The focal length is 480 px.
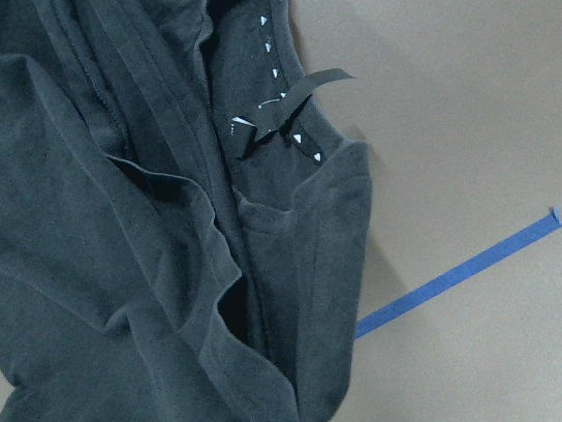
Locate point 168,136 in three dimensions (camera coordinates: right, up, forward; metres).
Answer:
(-0.077, 0.051, 0.323)

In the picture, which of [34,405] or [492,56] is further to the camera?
[34,405]

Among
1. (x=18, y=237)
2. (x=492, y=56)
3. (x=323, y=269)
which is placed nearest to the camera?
(x=323, y=269)

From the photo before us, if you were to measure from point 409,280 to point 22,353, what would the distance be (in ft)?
1.007

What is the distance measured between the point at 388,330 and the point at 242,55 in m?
0.207

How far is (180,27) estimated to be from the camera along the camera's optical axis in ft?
1.055

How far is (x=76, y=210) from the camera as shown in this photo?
34.9 cm

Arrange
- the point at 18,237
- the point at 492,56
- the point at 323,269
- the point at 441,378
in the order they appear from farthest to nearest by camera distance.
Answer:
the point at 18,237 > the point at 441,378 > the point at 492,56 > the point at 323,269

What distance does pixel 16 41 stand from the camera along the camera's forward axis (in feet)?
1.139

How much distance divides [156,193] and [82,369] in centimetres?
15.4

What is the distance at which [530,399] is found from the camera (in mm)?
308

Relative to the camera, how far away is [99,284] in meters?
0.352

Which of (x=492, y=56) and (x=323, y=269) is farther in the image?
(x=492, y=56)

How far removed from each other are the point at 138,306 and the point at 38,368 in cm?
11.6

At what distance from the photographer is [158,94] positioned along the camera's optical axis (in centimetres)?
32.1

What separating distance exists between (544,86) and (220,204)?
0.698ft

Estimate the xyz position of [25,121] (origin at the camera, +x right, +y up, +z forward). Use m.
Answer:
(-0.189, 0.066, 0.347)

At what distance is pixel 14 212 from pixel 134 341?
5.41 inches

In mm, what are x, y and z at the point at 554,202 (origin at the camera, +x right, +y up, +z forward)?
(166, 5, 295)

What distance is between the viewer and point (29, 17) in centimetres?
34.6

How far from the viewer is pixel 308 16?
31.9cm

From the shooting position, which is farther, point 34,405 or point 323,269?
point 34,405

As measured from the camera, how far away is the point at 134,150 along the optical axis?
1.085 feet
